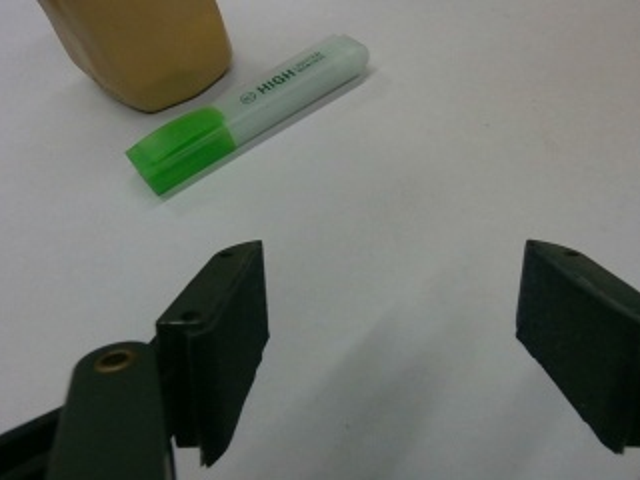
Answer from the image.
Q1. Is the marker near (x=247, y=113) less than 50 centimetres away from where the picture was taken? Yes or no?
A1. yes

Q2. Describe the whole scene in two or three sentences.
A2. A highlighter with a green cap and a pale barrel lies diagonally on a plain whitish surface. Beside it, the lower part of a tan object with angled sides shows at the top left. The two dark jaws of a gripper are open in the foreground, with nothing between them.

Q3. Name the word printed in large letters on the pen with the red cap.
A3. The cap is green; it says "HIGH".

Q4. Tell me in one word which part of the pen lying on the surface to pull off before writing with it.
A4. Cap

